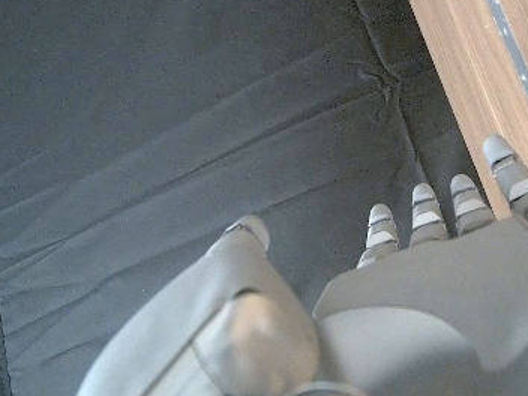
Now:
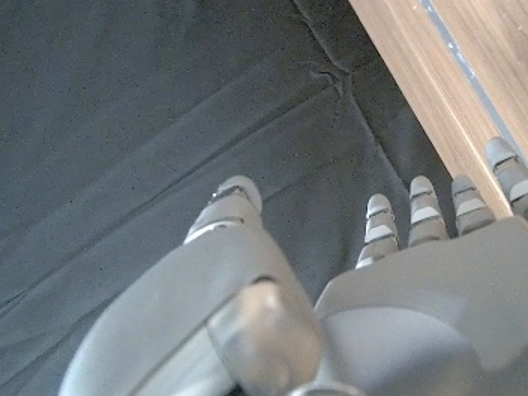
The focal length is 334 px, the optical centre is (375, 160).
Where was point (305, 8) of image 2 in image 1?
[364, 5]
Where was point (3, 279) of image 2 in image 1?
[46, 225]
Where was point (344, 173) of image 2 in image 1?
[378, 183]
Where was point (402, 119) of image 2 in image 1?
[448, 138]
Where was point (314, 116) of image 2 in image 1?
[356, 119]
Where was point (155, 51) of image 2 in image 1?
[210, 29]
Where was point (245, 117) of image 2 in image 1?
[287, 109]
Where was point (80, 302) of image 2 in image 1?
[108, 261]
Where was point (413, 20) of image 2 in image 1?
[481, 38]
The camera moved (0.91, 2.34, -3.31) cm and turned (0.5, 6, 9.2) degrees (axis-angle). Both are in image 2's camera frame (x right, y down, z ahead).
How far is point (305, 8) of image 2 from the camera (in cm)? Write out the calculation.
In image 1: (364, 5)
Lens distortion: small, but non-square pixels can throw off triangulation
Depth ≈ 60.5 cm
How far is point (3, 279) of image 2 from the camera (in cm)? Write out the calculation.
In image 1: (46, 225)
Lens distortion: small, but non-square pixels can throw off triangulation
Depth ≈ 54.9 cm
